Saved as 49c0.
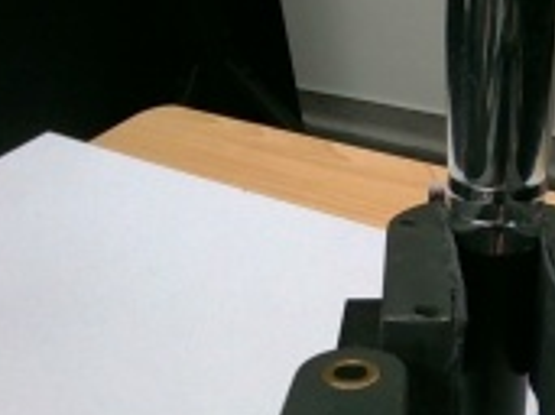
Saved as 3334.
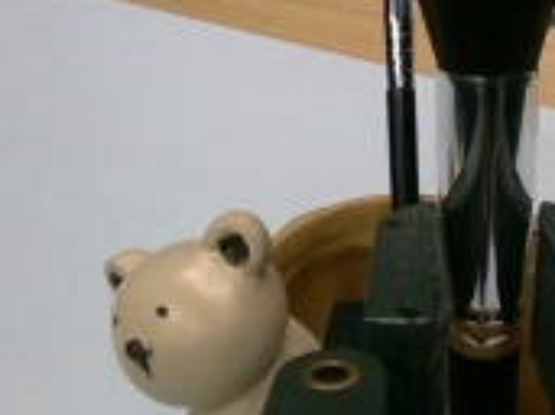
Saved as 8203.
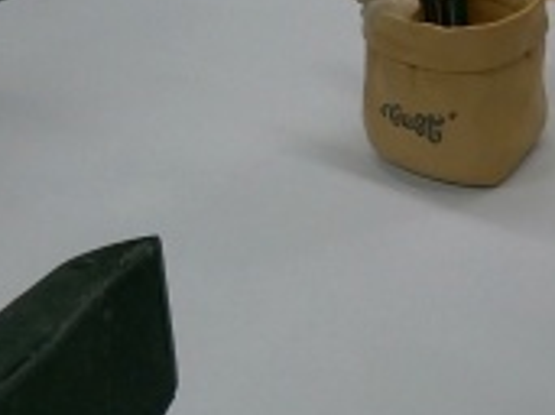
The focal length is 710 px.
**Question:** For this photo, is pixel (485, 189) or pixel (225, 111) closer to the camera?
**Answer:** pixel (485, 189)

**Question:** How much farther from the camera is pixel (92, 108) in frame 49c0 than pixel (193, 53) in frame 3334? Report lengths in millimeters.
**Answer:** 996 millimeters

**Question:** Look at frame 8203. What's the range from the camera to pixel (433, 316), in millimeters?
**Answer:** about 249 millimeters

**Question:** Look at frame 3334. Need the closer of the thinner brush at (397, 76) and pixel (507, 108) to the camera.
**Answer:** pixel (507, 108)

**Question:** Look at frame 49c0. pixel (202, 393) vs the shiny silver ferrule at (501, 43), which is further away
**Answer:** pixel (202, 393)

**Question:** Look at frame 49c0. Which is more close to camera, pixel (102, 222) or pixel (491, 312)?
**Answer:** pixel (491, 312)

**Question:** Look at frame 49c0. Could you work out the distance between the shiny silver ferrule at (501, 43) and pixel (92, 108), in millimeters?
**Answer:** about 1340 millimeters

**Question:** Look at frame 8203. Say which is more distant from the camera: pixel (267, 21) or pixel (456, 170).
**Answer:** pixel (267, 21)

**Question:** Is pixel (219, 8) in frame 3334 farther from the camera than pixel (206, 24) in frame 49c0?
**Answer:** no

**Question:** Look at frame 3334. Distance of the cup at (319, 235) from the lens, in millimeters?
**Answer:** about 145 millimeters

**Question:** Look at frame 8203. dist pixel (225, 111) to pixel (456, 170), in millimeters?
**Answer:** about 155 millimeters

